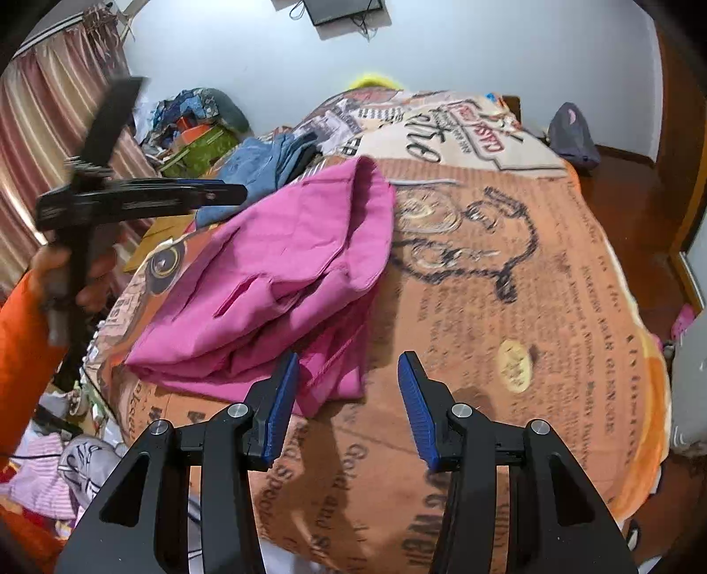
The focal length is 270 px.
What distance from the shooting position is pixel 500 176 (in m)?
0.332

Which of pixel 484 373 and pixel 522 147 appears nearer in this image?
pixel 484 373

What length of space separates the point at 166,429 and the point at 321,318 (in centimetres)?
9.2

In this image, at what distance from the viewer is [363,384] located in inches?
5.42

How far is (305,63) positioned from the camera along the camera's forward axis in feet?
3.861

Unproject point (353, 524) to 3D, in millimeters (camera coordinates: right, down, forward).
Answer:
(4, 107, 92)

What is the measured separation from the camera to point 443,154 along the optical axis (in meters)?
0.377

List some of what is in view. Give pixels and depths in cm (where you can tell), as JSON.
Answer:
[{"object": "bed", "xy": [530, 309], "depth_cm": 18.6}, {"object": "pink pants", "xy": [283, 283]}]

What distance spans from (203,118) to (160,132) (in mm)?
368

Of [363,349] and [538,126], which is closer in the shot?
[363,349]

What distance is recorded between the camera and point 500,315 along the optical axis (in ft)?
0.597

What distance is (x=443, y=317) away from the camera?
176 mm

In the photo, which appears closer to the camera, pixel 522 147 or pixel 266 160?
pixel 522 147

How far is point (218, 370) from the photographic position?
14.2 cm

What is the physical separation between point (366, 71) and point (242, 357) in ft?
5.507

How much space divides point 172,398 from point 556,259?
365mm

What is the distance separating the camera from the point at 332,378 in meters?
0.131

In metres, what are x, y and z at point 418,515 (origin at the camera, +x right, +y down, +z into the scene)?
(0.034, 0.105, 0.093)
